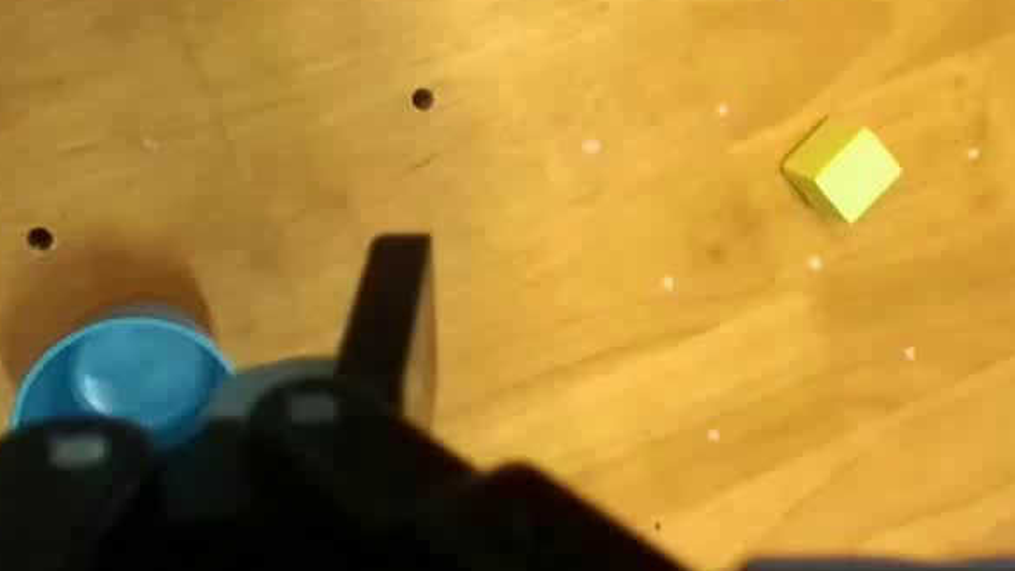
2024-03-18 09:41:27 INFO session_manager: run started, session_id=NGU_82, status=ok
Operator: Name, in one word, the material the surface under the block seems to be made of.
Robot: Wood
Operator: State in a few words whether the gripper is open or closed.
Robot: It appears open.
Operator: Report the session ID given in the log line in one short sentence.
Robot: The session ID is NGU_82.
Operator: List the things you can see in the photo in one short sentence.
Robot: A blue cup, a yellow-green block and part of a dark gripper are visible on a wooden surface.
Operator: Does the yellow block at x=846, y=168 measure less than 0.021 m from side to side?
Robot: No.
